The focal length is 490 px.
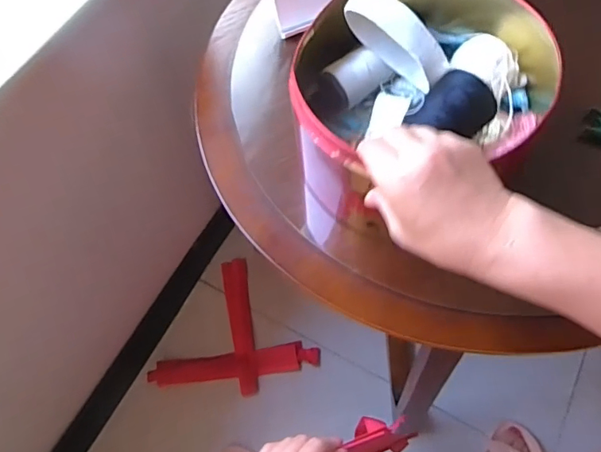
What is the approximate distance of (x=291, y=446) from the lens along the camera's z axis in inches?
17.60

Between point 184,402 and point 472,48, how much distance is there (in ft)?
2.67

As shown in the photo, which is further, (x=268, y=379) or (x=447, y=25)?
(x=268, y=379)

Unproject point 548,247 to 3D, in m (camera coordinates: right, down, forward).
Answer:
(0.143, 0.013, 0.281)

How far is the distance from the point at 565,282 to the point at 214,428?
0.81m

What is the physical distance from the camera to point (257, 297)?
1.04 m

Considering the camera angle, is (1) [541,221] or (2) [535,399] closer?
(1) [541,221]

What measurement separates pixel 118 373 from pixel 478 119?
826 mm

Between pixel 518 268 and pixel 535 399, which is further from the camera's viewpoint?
pixel 535 399

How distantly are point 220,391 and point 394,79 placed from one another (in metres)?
0.73

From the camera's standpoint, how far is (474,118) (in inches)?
15.90

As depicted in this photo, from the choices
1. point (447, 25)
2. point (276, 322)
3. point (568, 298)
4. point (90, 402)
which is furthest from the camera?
point (276, 322)

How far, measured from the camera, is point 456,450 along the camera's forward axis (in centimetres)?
92.3

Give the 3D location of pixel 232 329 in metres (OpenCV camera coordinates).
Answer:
(-0.142, 0.215, 1.020)

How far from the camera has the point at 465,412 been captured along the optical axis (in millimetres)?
938

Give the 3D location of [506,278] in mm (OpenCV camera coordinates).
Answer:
(122, 31, 290)

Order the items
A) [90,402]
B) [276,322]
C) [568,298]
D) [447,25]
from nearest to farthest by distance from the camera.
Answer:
[568,298] → [447,25] → [90,402] → [276,322]

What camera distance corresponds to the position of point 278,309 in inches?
40.87

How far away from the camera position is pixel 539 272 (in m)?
0.28

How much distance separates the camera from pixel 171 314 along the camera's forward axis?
3.360 feet

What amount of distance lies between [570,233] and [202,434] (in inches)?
32.61

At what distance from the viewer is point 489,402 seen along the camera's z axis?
0.94 meters

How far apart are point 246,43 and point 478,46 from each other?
261 millimetres
